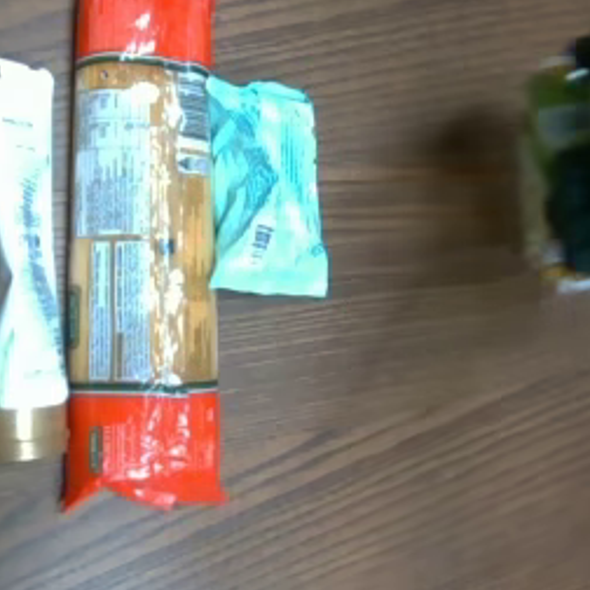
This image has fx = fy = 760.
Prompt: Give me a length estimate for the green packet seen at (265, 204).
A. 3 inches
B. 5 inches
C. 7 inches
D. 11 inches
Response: B

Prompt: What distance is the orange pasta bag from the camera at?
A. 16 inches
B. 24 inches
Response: A

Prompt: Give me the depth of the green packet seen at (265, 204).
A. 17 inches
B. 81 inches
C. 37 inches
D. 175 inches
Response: A

